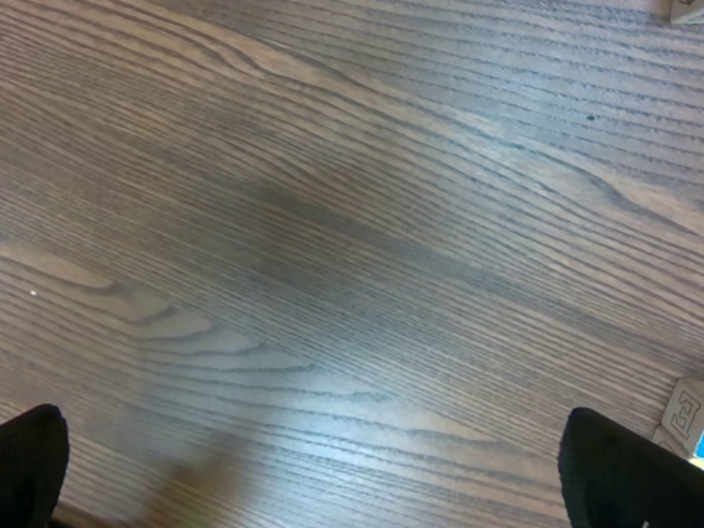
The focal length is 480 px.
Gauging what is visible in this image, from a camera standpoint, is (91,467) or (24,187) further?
(91,467)

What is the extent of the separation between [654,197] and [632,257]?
0.032 m

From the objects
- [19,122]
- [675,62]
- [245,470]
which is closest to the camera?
[675,62]

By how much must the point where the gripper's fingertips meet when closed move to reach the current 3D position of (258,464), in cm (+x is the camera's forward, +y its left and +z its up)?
(21.7, 5.3, -9.9)

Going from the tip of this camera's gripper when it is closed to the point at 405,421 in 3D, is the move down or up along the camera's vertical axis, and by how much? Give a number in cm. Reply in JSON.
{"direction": "down", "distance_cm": 6.3}

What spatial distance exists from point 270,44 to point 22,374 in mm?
274

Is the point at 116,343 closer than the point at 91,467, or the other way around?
the point at 116,343

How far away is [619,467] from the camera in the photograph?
0.081 meters

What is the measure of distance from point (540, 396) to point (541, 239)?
9.3cm

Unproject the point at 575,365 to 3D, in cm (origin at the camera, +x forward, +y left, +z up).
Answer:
(28.0, -12.5, -5.8)

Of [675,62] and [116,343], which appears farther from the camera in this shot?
[116,343]

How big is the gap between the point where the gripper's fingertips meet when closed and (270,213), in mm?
191

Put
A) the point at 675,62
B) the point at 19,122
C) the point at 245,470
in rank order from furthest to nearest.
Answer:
the point at 245,470, the point at 19,122, the point at 675,62

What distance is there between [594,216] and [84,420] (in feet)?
1.128

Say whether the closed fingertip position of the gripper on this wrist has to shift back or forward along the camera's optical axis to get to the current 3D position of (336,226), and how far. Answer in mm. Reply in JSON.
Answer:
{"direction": "forward", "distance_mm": 176}

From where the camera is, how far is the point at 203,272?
282mm

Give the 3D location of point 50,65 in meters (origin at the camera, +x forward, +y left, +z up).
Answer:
(0.259, 0.174, 0.115)

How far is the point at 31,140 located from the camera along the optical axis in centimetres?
26.9

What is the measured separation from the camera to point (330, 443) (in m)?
0.304

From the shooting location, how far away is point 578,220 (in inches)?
10.29

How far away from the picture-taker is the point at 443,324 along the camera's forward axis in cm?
28.0

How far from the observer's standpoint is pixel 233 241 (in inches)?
10.87

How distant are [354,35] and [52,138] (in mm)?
186

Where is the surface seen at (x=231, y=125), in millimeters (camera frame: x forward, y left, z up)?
(261, 68, 77)

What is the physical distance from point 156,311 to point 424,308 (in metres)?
0.165

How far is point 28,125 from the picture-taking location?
267 millimetres

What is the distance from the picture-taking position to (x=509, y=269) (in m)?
0.270
